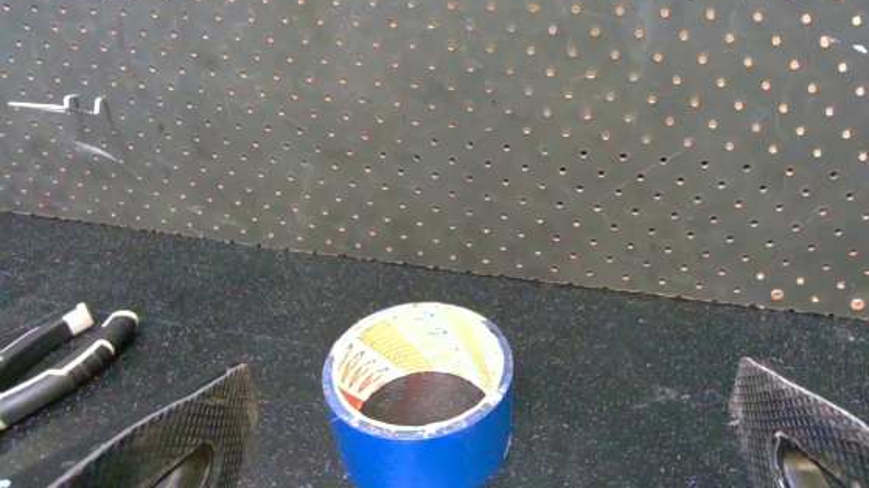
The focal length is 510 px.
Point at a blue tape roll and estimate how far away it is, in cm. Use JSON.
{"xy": [446, 454], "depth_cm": 22.5}
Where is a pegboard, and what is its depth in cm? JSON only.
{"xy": [686, 123], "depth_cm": 31.8}
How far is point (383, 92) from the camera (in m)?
0.351
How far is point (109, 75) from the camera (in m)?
0.390
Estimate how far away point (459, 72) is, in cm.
33.4
